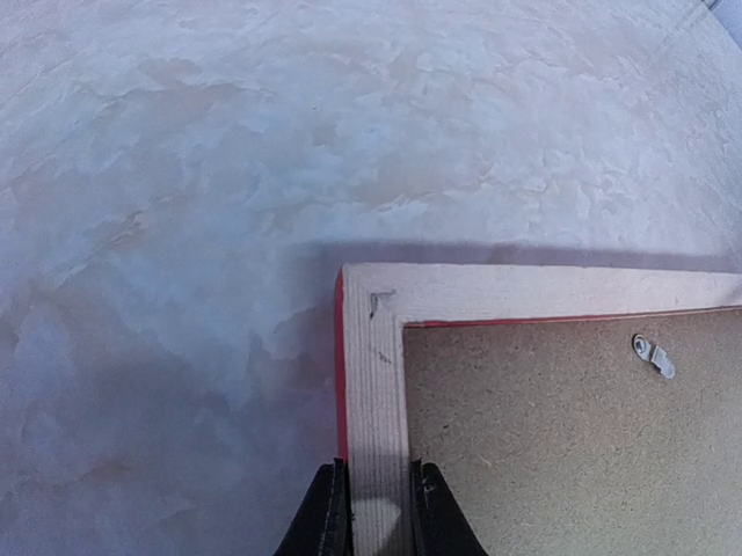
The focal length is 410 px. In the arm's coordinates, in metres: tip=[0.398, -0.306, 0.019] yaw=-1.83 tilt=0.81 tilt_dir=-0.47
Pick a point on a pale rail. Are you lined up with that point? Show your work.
Pale rail: pixel (377, 382)
Spot straight below the gripper: (377, 481)
Offset right in the image ≈ -0.002 m
Offset up in the image ≈ 0.025 m
Image right, in the arm's axes = (cos(yaw), sin(yaw)) = (cos(-1.83), sin(-1.83)) = (-0.256, -0.967)
Image up, in the arm's axes = (-sin(yaw), cos(yaw)) = (0.967, -0.256)
Move = offset right · image right + offset up · image up = -0.002 · (-0.256, -0.967) + 0.025 · (0.967, -0.256) = (0.025, -0.004) m
New position = tip + move = (0.398, -0.306) + (0.025, -0.004) = (0.423, -0.310) m
Length of the move = √(0.025² + (-0.004)²) = 0.025 m
Lined up (within 0.02 m)? 0.025 ≥ 0.02, so no
